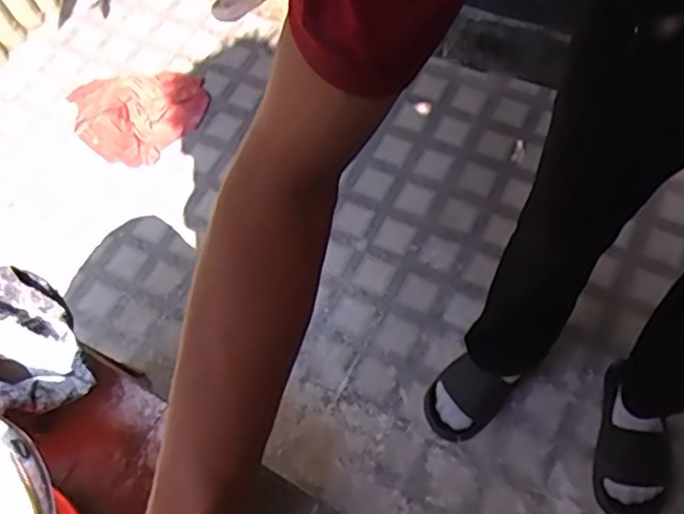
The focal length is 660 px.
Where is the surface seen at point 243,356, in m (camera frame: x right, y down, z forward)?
(-0.056, 0.057, 0.377)

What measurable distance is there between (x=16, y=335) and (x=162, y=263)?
0.690m

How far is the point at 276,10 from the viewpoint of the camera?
1730 mm

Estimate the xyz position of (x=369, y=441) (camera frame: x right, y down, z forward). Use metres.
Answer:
(0.051, 0.338, 1.219)

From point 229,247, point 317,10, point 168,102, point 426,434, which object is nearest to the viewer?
point 317,10

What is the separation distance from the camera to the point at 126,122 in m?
1.593

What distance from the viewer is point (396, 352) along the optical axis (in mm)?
1292

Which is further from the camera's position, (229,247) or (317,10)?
(229,247)

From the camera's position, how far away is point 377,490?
3.875ft

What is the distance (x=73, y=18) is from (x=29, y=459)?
1.477 metres

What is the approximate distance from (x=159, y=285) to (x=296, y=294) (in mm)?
1081

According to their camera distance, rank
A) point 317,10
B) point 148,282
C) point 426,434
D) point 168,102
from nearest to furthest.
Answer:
point 317,10 < point 426,434 < point 148,282 < point 168,102

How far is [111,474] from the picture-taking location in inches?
30.85

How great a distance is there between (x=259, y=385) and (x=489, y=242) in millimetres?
1076

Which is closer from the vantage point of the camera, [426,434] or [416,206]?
[426,434]

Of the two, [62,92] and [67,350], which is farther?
[62,92]

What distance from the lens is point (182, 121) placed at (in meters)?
1.603

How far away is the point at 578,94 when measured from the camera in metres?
0.675

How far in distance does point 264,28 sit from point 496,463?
3.869ft

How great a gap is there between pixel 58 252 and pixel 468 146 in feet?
3.173

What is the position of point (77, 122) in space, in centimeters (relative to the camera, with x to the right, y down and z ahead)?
(-63.5, -32.3, 159.4)

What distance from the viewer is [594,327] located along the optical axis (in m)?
1.255

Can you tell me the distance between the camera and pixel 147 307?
4.501ft
